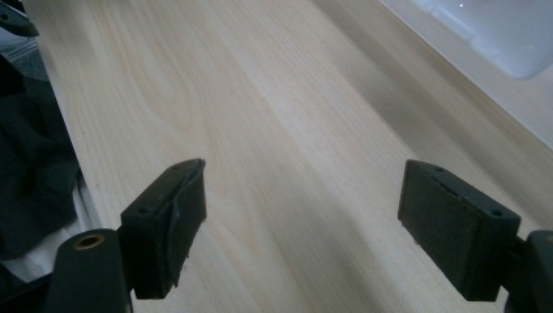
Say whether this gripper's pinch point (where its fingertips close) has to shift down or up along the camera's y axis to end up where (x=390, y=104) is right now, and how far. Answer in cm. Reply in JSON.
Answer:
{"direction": "up", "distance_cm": 3.6}

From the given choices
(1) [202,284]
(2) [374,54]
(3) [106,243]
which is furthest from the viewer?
(2) [374,54]

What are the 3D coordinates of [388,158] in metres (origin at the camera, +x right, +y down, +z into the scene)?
(0.058, 0.001, 0.148)

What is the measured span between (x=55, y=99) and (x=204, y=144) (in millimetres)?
223

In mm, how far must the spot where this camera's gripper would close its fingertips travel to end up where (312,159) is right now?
40

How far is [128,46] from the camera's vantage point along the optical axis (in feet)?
0.630

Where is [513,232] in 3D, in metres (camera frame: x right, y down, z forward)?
(0.054, 0.017, 0.064)

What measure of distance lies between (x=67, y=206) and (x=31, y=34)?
0.130 m

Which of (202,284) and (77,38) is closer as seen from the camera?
(202,284)

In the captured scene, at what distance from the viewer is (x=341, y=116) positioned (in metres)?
0.159

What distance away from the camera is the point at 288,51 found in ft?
0.590

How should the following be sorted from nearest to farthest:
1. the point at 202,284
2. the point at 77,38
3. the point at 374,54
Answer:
the point at 202,284
the point at 374,54
the point at 77,38

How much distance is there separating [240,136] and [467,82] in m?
0.133

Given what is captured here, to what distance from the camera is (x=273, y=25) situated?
0.189 meters

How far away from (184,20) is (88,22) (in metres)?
0.072

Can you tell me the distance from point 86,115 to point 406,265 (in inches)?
7.73

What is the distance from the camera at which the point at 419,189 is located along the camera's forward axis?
3.44 inches

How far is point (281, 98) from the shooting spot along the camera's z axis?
6.58 inches

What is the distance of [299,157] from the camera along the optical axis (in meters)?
0.152

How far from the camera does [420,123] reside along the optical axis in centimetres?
15.4

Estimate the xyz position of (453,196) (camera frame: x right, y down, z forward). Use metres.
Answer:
(0.046, 0.010, 0.074)

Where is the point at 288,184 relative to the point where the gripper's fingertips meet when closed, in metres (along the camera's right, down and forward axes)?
(-0.002, 0.008, 0.034)

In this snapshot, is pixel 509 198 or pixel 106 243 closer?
pixel 106 243

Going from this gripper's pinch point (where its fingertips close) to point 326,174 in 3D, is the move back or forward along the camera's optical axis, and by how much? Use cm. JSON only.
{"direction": "forward", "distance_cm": 3.5}

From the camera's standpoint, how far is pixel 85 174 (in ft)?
0.520
